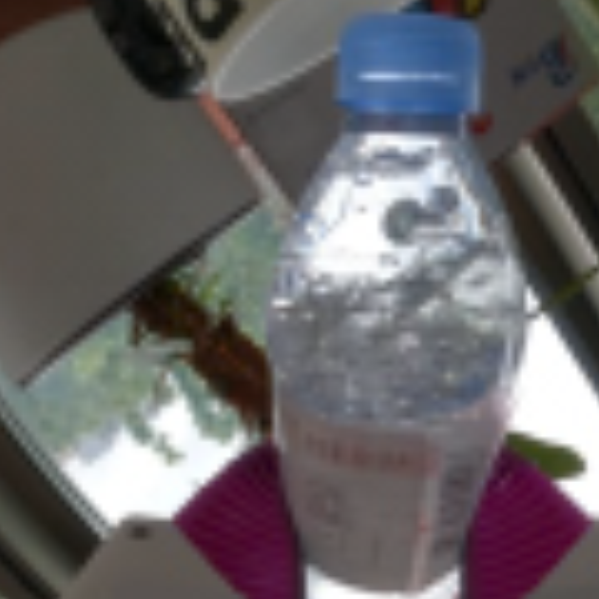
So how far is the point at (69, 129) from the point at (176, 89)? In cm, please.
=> I get 6.9 centimetres.
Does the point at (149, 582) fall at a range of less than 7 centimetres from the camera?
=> Nope.
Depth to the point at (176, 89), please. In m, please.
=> The depth is 0.171 metres.
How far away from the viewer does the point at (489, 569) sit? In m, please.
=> Close to 0.099 metres.
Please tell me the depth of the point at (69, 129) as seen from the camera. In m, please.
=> I'd estimate 0.214 metres.
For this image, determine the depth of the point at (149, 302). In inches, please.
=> The camera is 11.1 inches from the point at (149, 302).
